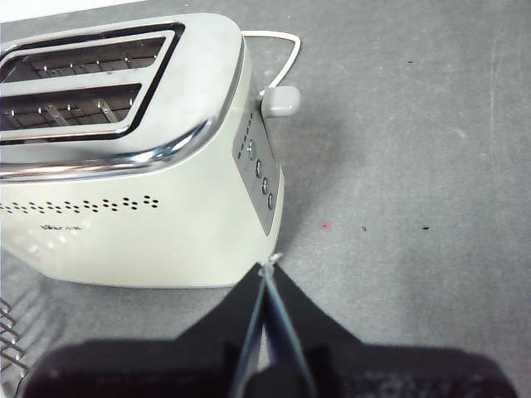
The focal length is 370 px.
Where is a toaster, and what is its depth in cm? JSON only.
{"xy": [143, 177], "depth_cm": 20.6}
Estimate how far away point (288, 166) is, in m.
0.418
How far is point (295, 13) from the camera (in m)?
0.609
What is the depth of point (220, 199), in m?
0.244
